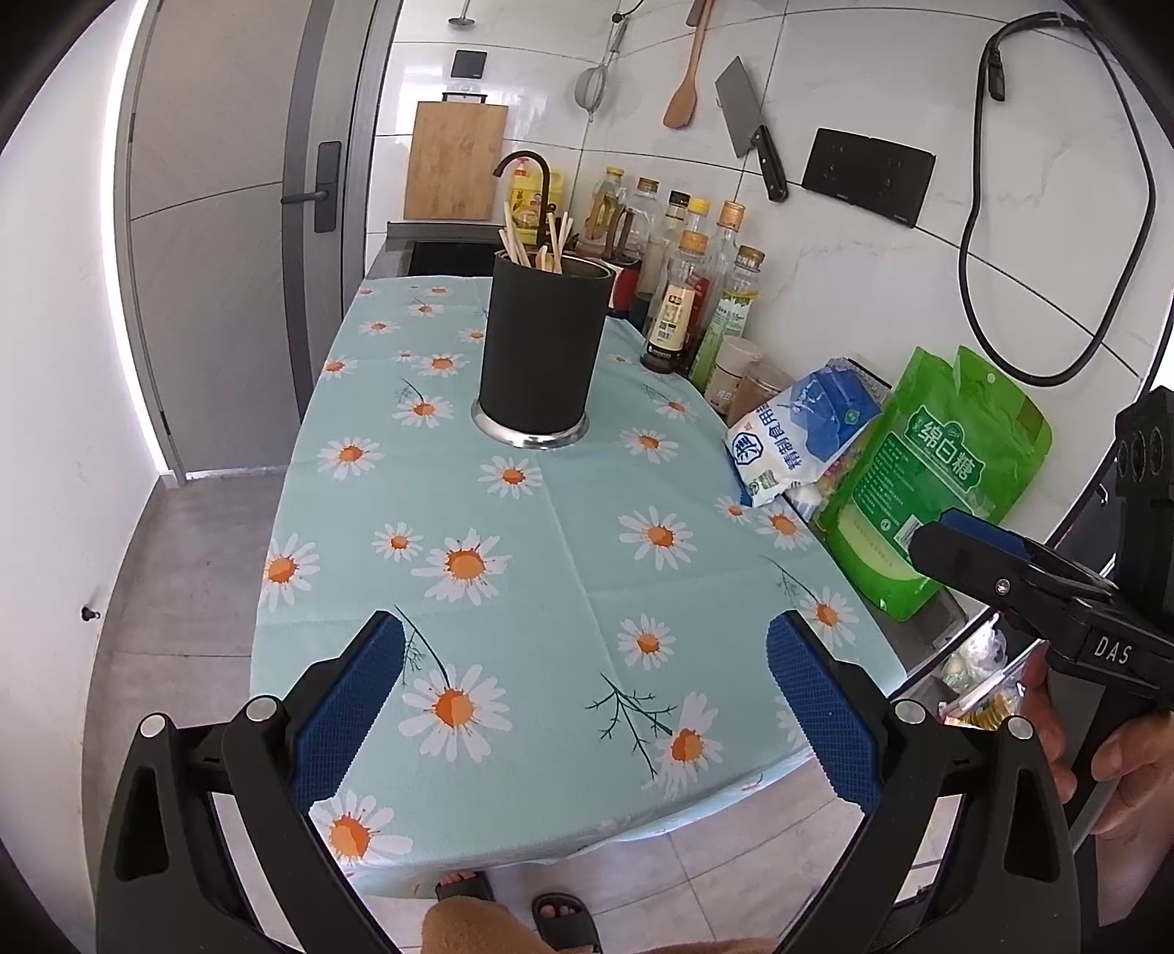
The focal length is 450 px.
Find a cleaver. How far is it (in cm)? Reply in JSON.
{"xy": [739, 127], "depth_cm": 48.3}
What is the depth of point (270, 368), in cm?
120.9
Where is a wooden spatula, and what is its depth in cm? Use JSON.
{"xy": [679, 114], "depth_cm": 60.5}
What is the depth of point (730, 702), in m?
0.262
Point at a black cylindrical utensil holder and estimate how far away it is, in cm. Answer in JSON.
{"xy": [544, 329], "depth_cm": 35.8}
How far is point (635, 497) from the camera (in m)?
0.399
